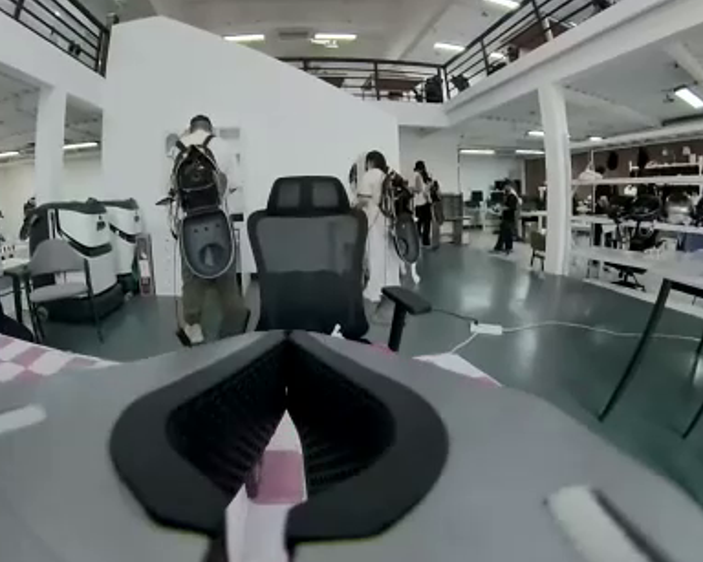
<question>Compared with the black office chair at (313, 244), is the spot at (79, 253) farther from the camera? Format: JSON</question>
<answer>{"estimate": true}</answer>
